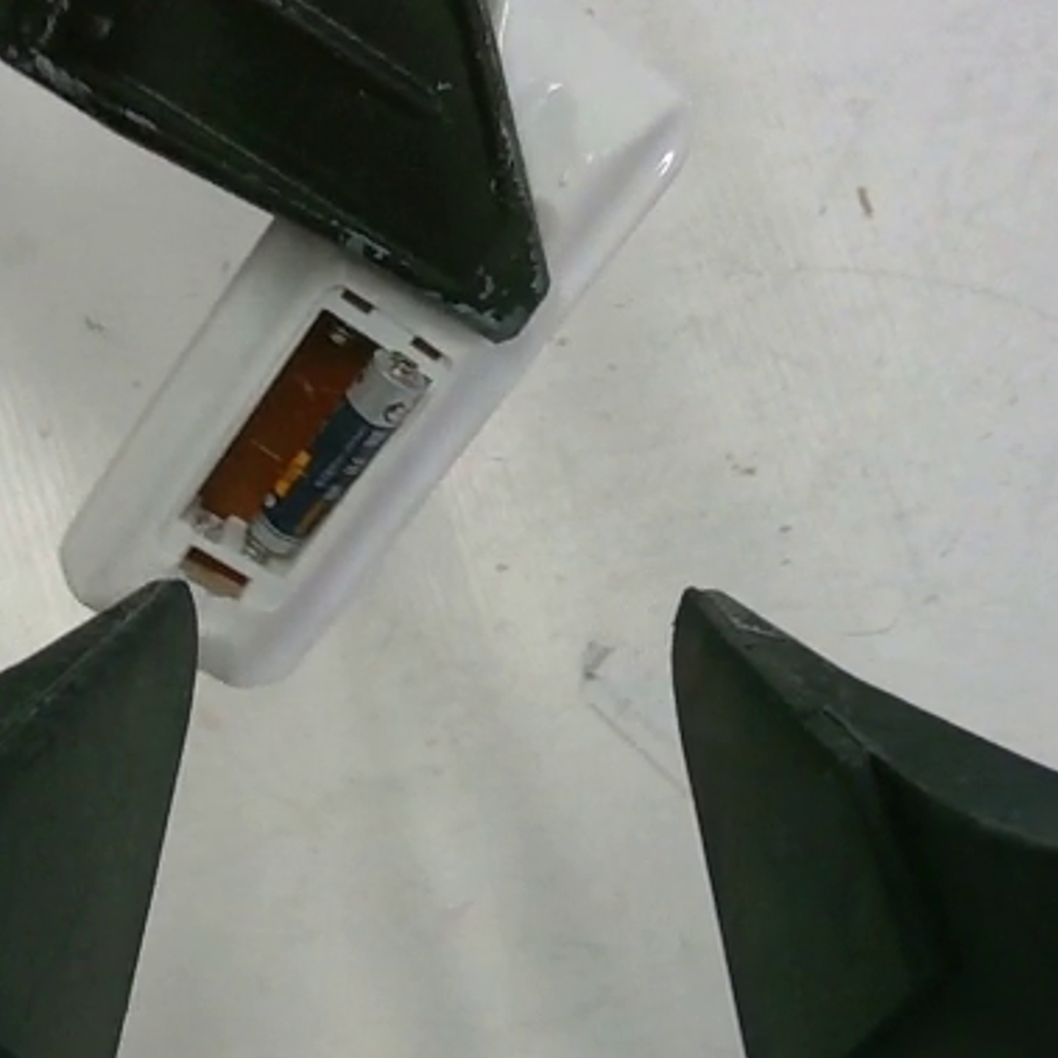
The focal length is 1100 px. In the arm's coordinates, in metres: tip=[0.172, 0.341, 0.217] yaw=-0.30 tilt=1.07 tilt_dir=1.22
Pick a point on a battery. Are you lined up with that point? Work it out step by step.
Battery: pixel (386, 395)
Spot straight below the gripper: (371, 662)
Offset right in the image: about -0.005 m
Offset up in the image: about 0.037 m
Image right, in the arm's axes = (cos(yaw), sin(yaw)) = (cos(-0.30), sin(-0.30)) = (0.955, -0.296)
Image up, in the arm's axes = (-sin(yaw), cos(yaw)) = (0.296, 0.955)
Move = offset right * image right + offset up * image up = -0.005 * (0.955, -0.296) + 0.037 * (0.296, 0.955) = (0.006, 0.037) m
Target = tip + move = (0.172, 0.341) + (0.006, 0.037) = (0.178, 0.378) m
Distance to move = sqrt(0.006^2 + 0.037^2) = 0.037 m
Lined up (within 0.02 m)? 0.037 >= 0.02, so no
